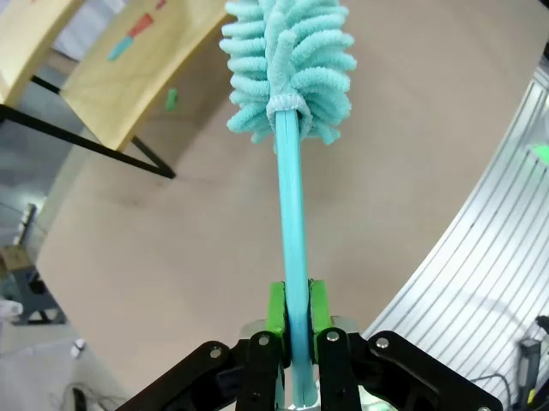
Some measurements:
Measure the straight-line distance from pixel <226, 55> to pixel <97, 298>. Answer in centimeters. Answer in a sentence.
The distance separating pixel <226, 55> and pixel <97, 298> is roughly 53 centimeters.
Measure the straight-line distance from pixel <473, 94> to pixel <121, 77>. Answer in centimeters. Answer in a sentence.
The distance separating pixel <473, 94> and pixel <121, 77> is roughly 54 centimeters.
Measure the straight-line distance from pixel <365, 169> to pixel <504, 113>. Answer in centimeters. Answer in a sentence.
The distance separating pixel <365, 169> and pixel <504, 113> is roughly 27 centimeters.
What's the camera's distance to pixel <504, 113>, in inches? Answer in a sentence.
In this image, the depth of pixel <504, 113> is roughly 16 inches.
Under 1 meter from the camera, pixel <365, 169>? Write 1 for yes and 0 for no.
1
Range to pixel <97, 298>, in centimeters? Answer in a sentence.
Pixel <97, 298> appears at a camera distance of 52 centimeters.
